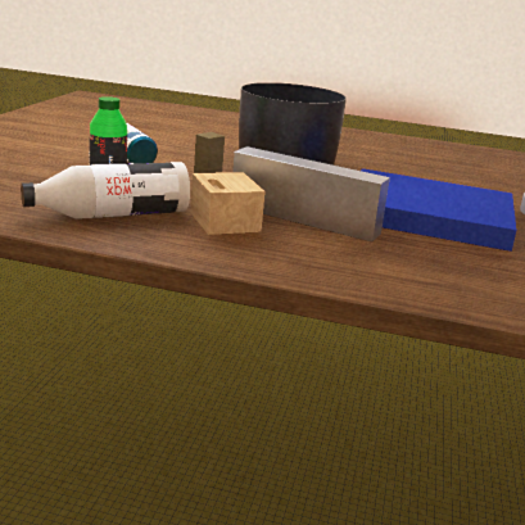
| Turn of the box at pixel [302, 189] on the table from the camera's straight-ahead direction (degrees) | 65° |
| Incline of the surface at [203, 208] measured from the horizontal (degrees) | 90° |
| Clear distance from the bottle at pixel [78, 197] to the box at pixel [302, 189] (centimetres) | 7.5 centimeters |
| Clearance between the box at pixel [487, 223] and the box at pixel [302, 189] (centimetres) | 1.5 centimeters |
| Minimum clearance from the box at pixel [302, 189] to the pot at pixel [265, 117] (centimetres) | 10.8 centimeters |
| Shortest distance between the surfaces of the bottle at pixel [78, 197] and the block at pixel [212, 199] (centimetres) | 0.9 centimeters |
